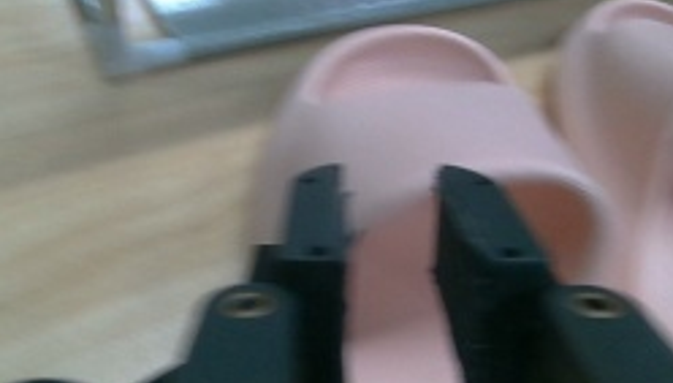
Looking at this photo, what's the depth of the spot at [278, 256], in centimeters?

8.1 cm or so.

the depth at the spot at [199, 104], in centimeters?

25.6 cm.

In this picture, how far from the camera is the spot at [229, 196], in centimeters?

The camera is 23.0 cm from the spot at [229, 196].

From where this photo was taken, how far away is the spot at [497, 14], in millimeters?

I'd estimate 342 mm.

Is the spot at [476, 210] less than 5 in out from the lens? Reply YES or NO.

YES

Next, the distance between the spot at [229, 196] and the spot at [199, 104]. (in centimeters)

Around 5.0 cm.

